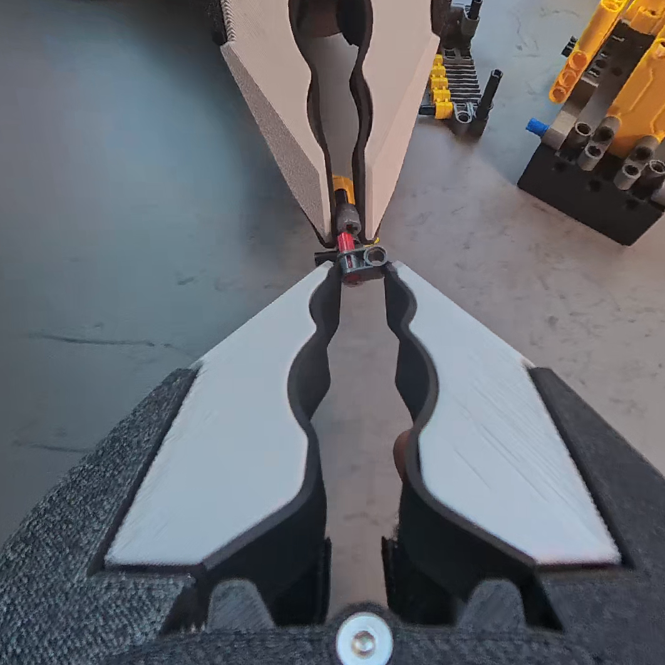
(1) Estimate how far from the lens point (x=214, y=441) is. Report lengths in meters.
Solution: About 0.082 m.
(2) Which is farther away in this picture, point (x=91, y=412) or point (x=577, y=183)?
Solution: The farther one is point (x=577, y=183).
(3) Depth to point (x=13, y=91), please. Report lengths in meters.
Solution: Estimated at 0.226 m.
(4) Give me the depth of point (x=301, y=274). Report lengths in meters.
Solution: Around 0.198 m.
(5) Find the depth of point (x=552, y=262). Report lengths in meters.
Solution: 0.206 m from the camera.
